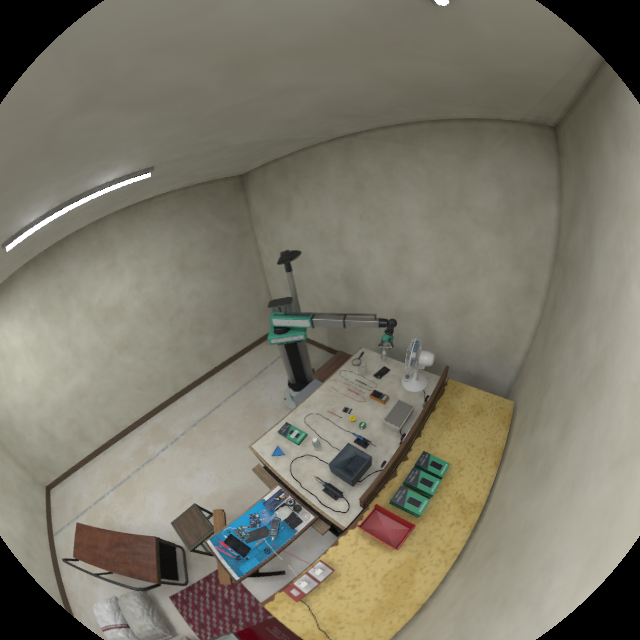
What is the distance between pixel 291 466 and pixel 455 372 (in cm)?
171.0

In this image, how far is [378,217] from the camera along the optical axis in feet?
5.89

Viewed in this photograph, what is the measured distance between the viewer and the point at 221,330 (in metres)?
3.14

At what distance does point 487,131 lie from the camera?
855mm

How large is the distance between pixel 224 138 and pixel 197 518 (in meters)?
2.62

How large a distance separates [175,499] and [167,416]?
1.28 m

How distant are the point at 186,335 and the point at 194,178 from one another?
77.35 inches

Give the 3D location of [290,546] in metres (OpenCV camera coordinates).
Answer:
(-0.232, 1.780, 1.200)

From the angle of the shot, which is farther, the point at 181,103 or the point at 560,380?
the point at 560,380

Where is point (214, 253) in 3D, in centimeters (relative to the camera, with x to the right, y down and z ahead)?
(-139.1, -87.7, 276.8)

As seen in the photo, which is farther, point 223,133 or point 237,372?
point 237,372

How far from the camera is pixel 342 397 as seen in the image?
1.66m

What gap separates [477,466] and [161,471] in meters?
2.96

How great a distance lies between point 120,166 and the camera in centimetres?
75.0

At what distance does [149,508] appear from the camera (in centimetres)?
136.9

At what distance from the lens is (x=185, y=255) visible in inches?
97.65

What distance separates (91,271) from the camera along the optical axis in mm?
1630

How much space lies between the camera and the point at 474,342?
1693 mm

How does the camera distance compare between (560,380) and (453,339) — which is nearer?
(560,380)

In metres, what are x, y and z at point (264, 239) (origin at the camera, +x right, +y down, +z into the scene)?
(-0.775, -1.124, 3.055)

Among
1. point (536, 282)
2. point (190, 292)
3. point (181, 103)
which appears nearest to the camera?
point (181, 103)

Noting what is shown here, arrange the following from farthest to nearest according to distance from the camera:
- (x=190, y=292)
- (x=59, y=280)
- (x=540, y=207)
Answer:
1. (x=190, y=292)
2. (x=59, y=280)
3. (x=540, y=207)

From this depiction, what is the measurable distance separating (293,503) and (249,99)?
6.546 feet
